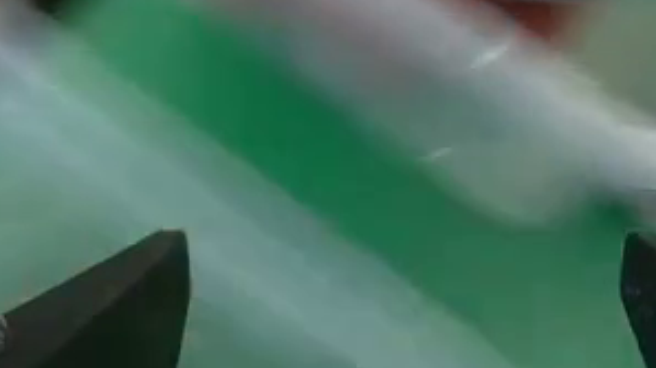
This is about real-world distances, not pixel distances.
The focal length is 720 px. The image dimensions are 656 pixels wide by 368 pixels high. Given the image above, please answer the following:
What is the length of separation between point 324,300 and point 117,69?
0.141 metres

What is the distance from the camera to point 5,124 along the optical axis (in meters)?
0.318

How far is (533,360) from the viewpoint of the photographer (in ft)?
0.952

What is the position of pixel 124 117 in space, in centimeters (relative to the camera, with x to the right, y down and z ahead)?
(-9.1, -3.0, 31.9)

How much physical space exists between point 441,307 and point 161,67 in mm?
164

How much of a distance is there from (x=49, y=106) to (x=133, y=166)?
4.9cm

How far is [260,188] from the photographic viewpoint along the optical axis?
310mm

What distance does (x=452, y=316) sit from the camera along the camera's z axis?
0.295m

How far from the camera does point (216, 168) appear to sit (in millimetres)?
313

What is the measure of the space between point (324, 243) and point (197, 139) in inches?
2.88

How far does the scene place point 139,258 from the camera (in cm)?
9.5

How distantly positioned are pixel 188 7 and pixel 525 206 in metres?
0.180

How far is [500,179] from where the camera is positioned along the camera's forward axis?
313 mm

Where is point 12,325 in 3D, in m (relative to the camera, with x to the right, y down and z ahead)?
(-0.033, 0.014, 0.075)

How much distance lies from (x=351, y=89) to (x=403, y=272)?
86 millimetres

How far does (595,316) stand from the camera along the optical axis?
29.5cm

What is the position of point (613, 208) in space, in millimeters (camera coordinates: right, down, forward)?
(124, 10, 308)

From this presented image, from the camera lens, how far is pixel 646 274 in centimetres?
10.1
